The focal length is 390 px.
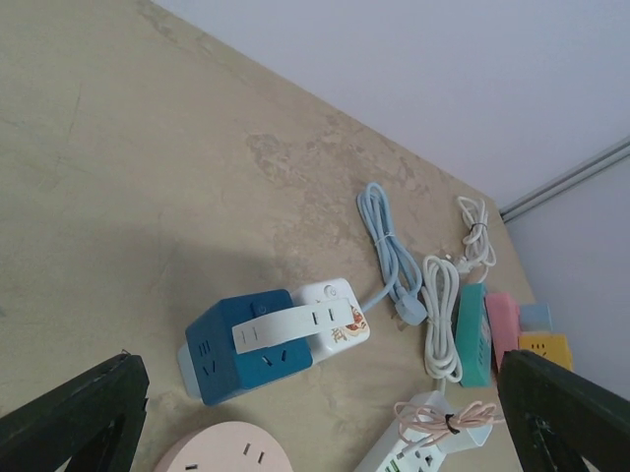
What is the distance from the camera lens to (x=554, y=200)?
87.2cm

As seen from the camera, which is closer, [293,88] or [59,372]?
[59,372]

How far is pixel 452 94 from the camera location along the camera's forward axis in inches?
25.56

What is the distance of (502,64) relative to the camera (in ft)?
1.983

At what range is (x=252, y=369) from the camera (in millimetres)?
237

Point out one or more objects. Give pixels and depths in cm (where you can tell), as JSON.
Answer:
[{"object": "white cube socket", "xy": [342, 291]}, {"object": "blue cube socket", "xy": [219, 352], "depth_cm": 24.7}]

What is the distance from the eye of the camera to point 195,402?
0.288 meters

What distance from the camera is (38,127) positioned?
0.318 meters

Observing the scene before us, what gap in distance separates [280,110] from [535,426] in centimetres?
52.6

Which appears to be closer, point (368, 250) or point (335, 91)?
point (368, 250)

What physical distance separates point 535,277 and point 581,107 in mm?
367

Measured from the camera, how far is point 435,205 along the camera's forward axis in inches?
27.83

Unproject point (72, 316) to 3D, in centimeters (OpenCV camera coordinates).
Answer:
(-17.1, 5.5, 26.7)

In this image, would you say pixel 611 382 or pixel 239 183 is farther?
pixel 611 382

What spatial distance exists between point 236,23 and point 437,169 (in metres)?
0.476

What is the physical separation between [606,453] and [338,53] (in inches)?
23.52

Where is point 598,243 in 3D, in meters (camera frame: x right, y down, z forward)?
(0.578, 0.013, 0.778)

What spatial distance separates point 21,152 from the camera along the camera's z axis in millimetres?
299
